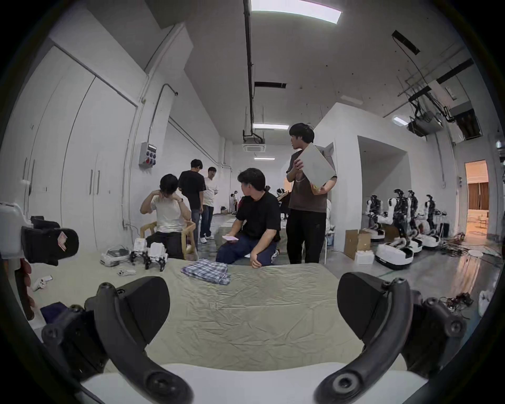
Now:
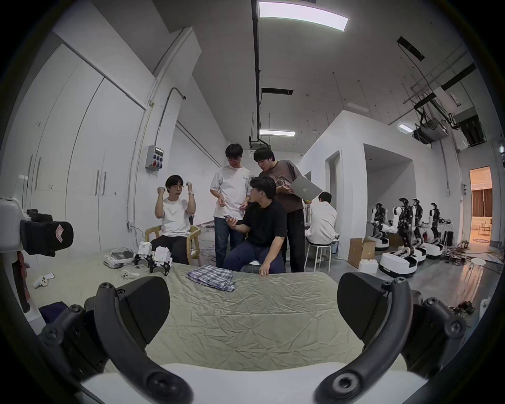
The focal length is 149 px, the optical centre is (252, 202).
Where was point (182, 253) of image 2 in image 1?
[178, 248]
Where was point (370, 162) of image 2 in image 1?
[364, 154]
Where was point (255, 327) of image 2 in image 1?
[250, 319]
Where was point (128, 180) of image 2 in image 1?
[122, 178]
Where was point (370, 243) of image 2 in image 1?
[365, 234]
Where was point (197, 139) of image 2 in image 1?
[190, 135]
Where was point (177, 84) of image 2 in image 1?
[169, 80]
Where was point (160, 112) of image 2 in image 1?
[152, 109]
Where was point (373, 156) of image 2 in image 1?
[368, 148]
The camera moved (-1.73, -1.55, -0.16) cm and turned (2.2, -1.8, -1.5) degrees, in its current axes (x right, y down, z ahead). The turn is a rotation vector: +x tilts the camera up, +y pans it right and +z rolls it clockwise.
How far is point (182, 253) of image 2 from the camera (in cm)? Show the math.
Same point in image 1: (178, 248)
Lens distortion: too large to triangulate
Depth ≈ 124.4 cm
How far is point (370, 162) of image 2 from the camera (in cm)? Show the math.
Same point in image 1: (364, 154)
Lens distortion: too large to triangulate
Depth ≈ 330.8 cm
